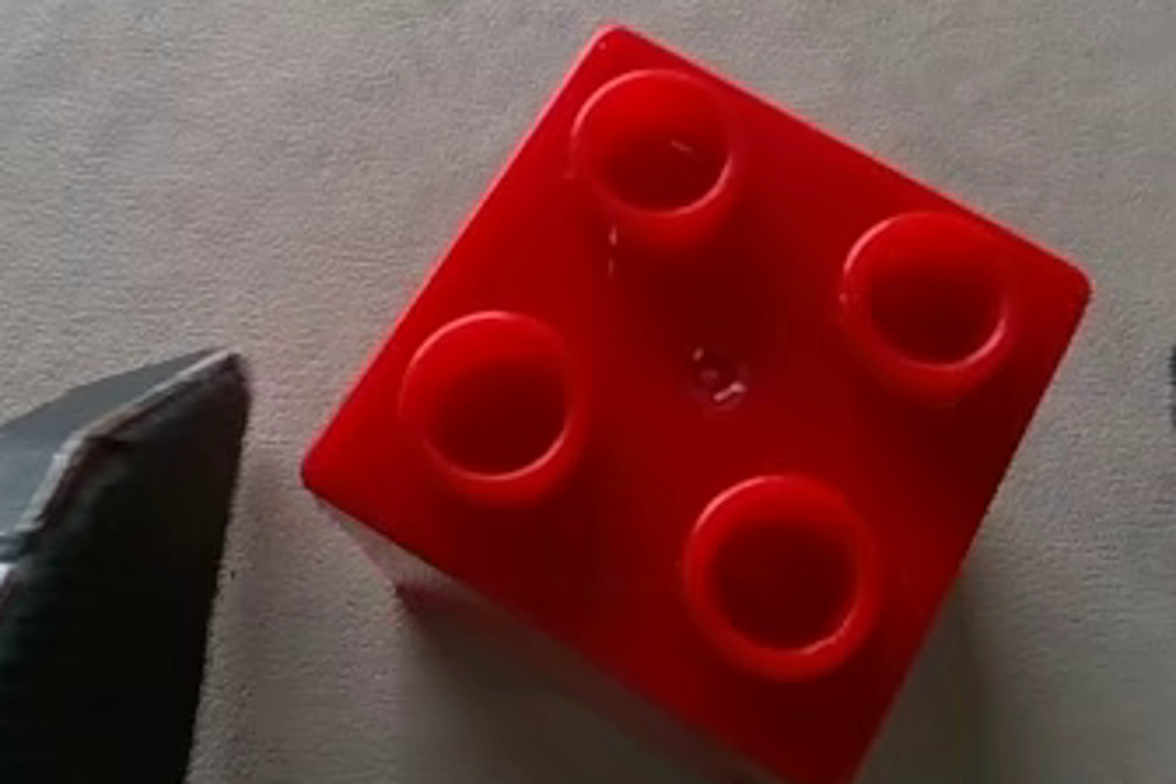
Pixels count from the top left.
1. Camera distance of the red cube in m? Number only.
0.08
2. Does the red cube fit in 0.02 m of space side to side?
No
